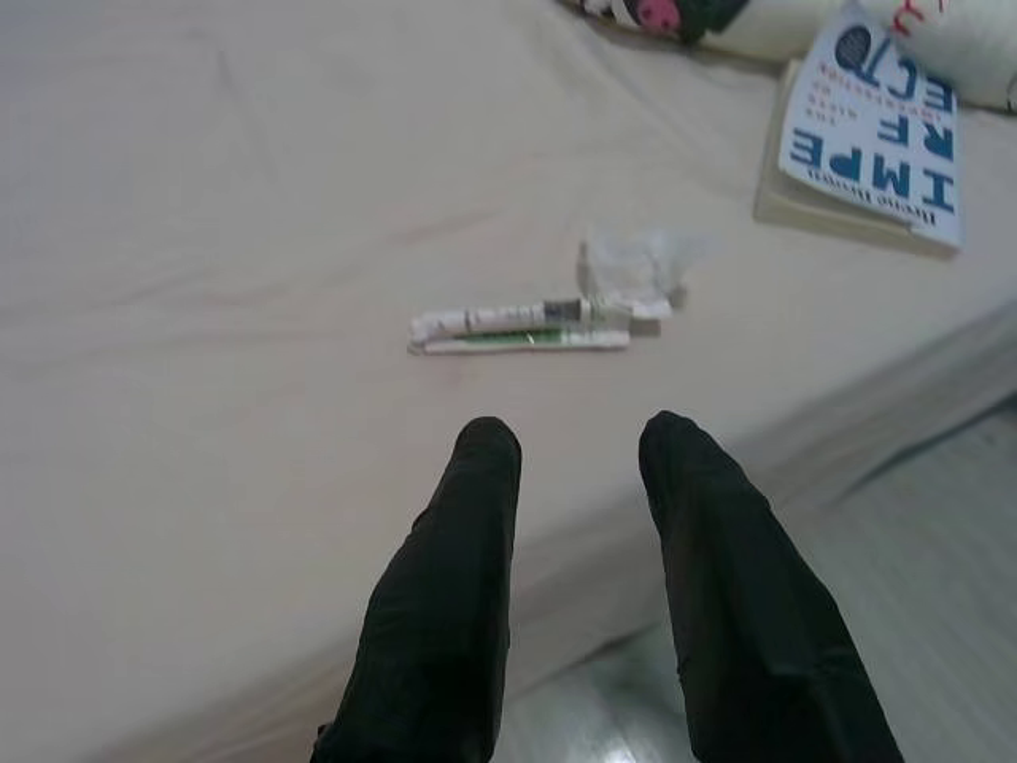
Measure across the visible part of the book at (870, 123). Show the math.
Real size ≈ 14.9 cm
Edge pixels: (777, 105), (956, 141)
Apparent size = √((956 - 777)² + (141 - 105)²) = 183 px
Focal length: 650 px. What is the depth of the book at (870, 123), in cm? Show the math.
Distance from the camera = focal length · real size / apparent size = 650 · 14.9 / 183 = 52.9 cm
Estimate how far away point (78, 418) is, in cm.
41.7
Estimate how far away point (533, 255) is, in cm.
47.4
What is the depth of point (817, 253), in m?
0.474
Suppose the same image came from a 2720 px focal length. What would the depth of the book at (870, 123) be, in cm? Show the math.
Distance from the camera = focal length · real size / apparent size = 2720 · 14.9 / 183 = 221.5 cm
